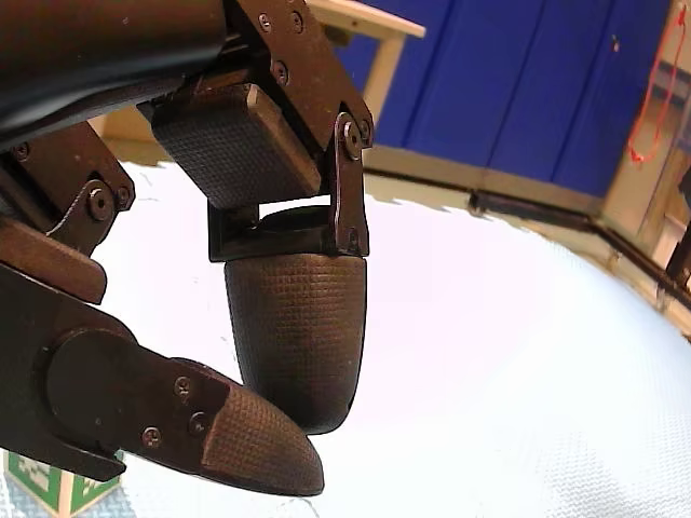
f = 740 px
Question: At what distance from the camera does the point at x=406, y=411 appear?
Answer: 37.6 centimeters.

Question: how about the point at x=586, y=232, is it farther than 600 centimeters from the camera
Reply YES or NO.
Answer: NO.

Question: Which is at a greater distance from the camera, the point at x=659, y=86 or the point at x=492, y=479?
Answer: The point at x=659, y=86.

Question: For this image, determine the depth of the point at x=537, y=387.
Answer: 44.4 centimeters.

